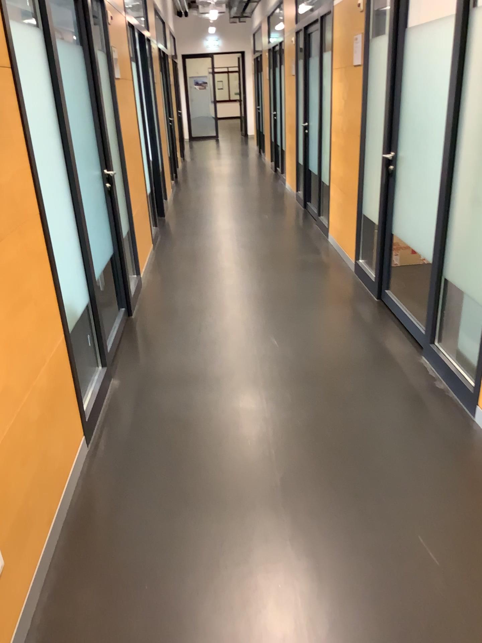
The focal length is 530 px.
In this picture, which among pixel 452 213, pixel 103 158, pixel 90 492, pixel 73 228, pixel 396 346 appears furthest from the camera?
pixel 103 158

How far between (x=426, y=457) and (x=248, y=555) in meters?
0.90

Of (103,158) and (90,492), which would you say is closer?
(90,492)

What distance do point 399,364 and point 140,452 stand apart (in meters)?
1.53

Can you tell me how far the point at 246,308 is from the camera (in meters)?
3.88

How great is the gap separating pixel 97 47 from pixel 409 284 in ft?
8.53

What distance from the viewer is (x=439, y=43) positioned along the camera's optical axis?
4262 millimetres

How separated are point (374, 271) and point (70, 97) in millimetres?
2427

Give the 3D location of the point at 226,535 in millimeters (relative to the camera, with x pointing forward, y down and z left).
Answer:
(1912, 791, 50)

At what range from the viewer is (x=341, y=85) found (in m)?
4.59

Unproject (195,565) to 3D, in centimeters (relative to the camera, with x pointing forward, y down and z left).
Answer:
(180, 85, 15)

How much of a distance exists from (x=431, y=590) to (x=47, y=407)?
1421 mm

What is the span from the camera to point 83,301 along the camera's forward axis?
101 inches

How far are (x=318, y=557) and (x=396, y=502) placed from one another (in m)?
0.41

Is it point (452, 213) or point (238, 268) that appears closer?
point (452, 213)

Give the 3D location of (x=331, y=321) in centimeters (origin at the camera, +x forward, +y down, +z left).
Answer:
(362, 5, -62)

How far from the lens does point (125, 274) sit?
158 inches

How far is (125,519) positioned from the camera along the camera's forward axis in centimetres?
201

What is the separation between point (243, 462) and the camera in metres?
2.29

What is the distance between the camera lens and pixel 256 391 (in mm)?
2820

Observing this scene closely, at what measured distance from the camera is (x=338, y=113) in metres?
4.66

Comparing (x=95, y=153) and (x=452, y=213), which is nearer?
(x=452, y=213)

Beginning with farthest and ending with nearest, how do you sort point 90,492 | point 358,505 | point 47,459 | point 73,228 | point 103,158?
point 103,158
point 73,228
point 90,492
point 358,505
point 47,459
